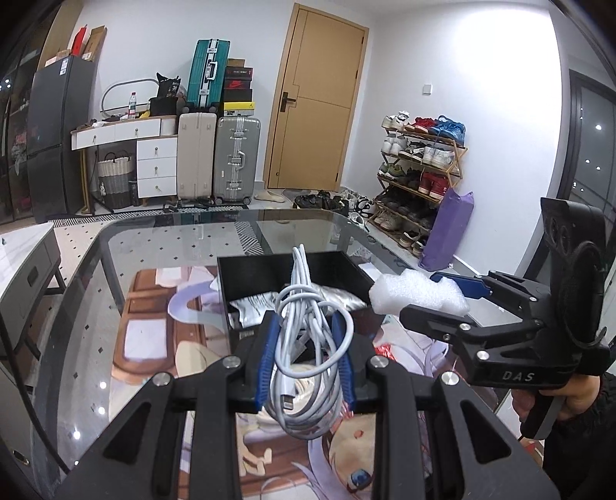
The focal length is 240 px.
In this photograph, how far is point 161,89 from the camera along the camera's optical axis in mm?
1194

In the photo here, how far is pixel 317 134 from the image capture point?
2.333 m

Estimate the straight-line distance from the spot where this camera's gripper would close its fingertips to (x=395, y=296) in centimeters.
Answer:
6.5

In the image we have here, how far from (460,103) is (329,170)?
168.0cm

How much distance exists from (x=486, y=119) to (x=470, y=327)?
5.829ft

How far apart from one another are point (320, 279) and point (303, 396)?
0.601ft

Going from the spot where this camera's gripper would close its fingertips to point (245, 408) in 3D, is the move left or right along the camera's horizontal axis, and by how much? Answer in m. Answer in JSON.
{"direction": "left", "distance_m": 0.020}

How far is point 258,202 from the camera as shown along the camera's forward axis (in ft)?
6.671

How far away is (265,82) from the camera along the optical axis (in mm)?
1805

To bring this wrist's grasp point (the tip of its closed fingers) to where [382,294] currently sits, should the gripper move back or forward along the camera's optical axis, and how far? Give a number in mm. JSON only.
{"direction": "forward", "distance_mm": 24}

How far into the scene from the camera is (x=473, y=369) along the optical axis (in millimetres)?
92

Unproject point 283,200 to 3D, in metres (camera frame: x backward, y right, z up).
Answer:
(-2.077, -0.207, 0.494)

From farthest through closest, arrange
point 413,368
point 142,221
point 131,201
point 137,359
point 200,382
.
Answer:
point 131,201
point 142,221
point 413,368
point 137,359
point 200,382

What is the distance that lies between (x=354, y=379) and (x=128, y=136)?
6.592ft

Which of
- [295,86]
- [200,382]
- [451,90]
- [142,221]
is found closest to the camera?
[200,382]

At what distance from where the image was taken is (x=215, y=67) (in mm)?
1256

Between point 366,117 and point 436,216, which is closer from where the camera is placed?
point 436,216

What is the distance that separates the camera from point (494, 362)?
0.083m

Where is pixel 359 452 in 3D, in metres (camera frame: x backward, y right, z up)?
(-0.157, 0.049, -0.180)

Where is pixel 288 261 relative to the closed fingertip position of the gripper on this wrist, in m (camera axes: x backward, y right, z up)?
(-0.179, -0.023, 0.028)

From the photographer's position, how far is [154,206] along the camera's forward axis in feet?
5.350

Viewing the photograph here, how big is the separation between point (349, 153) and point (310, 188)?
638mm

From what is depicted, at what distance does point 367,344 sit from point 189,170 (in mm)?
1919

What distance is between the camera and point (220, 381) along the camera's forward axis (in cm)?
6.6

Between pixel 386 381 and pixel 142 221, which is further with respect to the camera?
pixel 142 221

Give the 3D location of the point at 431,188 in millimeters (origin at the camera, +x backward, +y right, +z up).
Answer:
(-1413, 857, 465)

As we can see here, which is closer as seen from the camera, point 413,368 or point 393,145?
point 413,368
